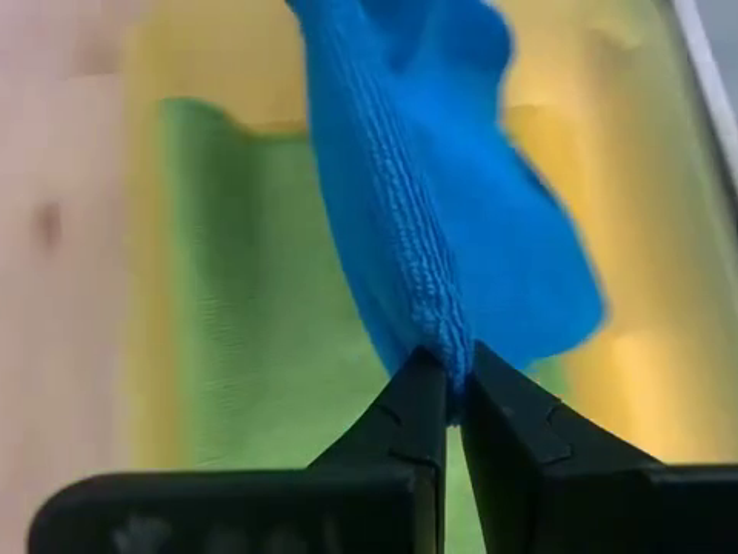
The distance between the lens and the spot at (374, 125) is 11.5 centimeters.
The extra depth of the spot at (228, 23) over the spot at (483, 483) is 16.0 centimeters.
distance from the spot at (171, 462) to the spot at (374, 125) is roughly 15.5 centimeters
